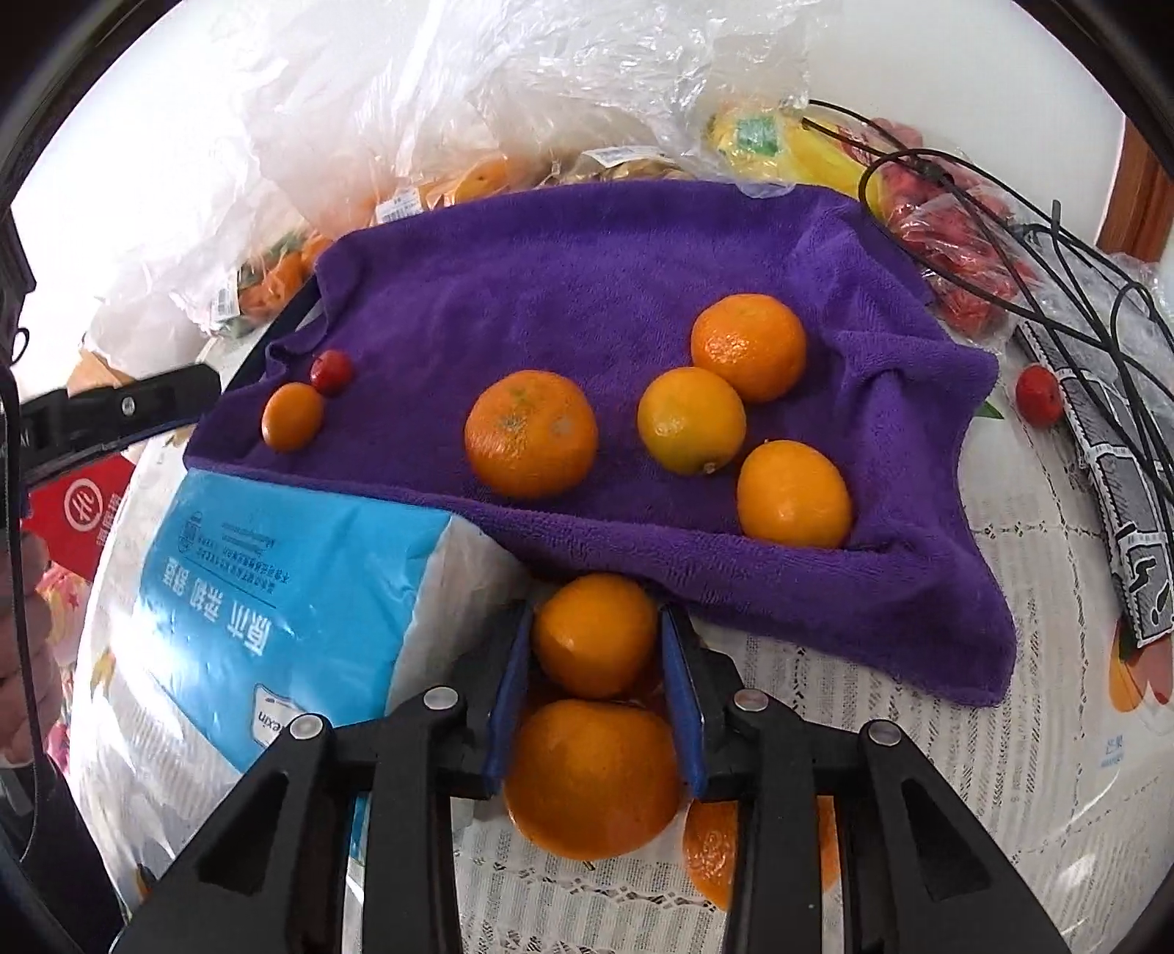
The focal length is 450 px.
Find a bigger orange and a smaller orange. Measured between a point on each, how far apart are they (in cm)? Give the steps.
Bigger orange: at (532, 435), depth ≈ 13.1 cm
Smaller orange: at (748, 339), depth ≈ 13.6 cm
Offset across the image ≈ 7.6 cm
Depth offset = 13.6 - 13.1 = 0.5 cm
Distance = √(offset across the image² + depth offset²) = √(7.6² + 0.5²) = 7.6 cm
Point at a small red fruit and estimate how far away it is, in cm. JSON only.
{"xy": [332, 369], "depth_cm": 20.0}
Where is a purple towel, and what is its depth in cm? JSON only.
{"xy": [585, 282], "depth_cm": 21.1}
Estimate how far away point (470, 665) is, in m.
0.090
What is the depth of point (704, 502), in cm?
14.0
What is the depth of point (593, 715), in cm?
9.2
